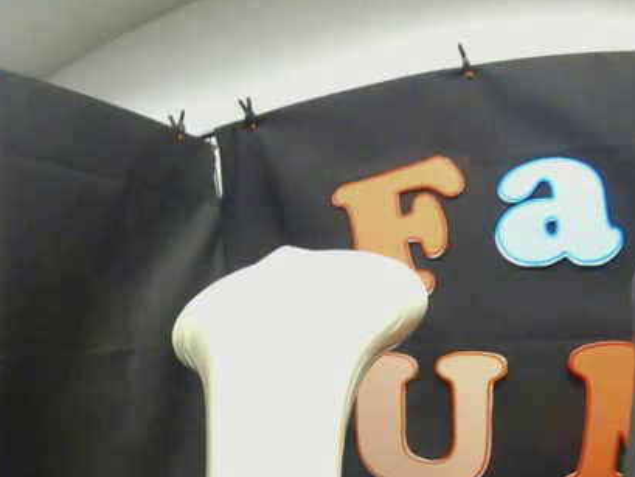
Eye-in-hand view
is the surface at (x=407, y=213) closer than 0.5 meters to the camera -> No
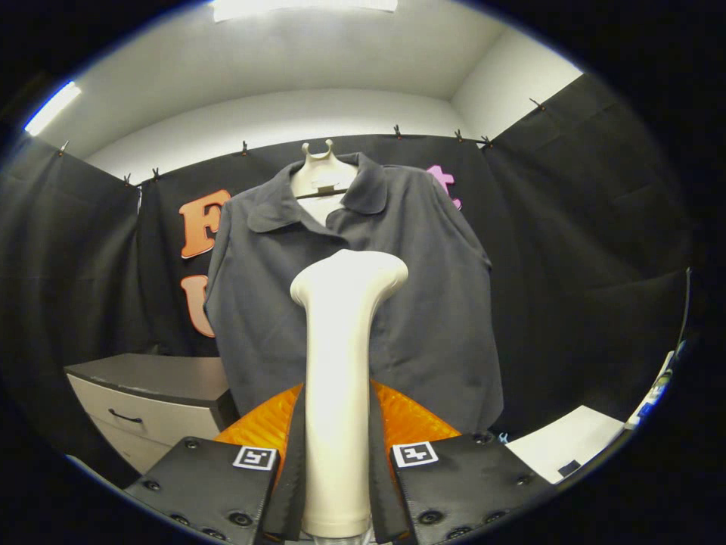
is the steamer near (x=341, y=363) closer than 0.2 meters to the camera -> Yes
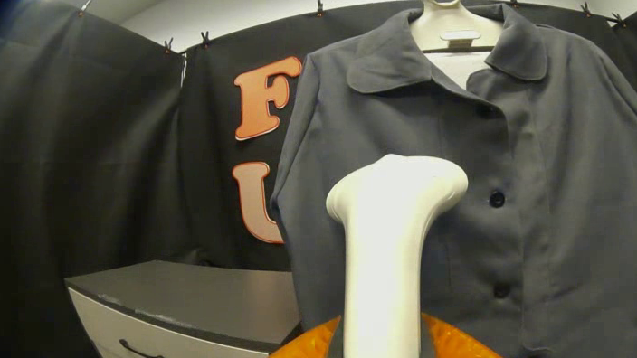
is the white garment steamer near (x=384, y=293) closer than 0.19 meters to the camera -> Yes
